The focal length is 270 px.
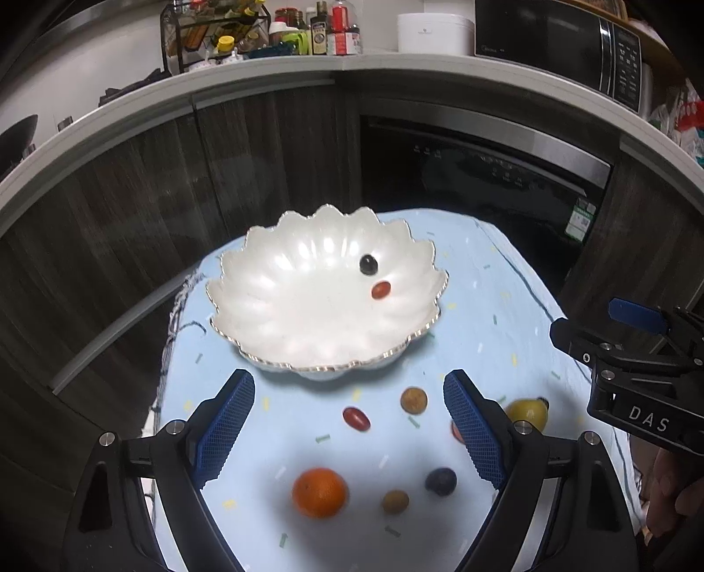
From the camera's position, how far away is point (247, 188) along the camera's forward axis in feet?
1.716

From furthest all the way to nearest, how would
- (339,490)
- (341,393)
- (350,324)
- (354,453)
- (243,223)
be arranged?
1. (243,223)
2. (350,324)
3. (341,393)
4. (354,453)
5. (339,490)

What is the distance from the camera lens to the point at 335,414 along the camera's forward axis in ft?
0.834

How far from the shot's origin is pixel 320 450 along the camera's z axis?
0.228m

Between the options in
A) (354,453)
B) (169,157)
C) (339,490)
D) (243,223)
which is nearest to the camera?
(339,490)

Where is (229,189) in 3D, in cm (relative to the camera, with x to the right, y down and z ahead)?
(-24.4, -22.9, 49.3)

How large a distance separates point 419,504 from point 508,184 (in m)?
0.553

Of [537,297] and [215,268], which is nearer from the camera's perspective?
[537,297]

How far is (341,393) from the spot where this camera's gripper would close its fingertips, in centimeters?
15.4

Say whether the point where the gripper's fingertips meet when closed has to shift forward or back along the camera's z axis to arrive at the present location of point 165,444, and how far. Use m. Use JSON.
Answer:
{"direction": "back", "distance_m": 0.071}

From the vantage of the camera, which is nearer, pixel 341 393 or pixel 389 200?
pixel 341 393

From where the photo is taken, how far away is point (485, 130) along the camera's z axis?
40.2cm

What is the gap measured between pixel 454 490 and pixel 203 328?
352mm

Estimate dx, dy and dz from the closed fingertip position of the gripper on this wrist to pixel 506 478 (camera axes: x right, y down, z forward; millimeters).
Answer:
(45, 15, -77)

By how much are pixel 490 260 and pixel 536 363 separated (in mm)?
198

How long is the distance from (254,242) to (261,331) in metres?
0.139

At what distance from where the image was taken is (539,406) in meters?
0.193

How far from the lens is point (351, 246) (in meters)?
0.409

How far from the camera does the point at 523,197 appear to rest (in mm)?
432

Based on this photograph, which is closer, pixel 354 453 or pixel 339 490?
pixel 339 490

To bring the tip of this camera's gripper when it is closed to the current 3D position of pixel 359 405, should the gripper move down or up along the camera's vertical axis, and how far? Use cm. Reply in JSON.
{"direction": "down", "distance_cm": 7.3}

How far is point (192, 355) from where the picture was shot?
0.987 ft

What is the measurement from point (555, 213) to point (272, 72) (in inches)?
24.57

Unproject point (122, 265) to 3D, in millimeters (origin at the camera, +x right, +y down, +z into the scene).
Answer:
(-430, -65, 381)

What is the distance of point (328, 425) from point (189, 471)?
20.8cm

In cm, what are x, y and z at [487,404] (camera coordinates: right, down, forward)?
(5.0, 3.7, 8.2)

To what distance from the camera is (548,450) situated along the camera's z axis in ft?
0.180
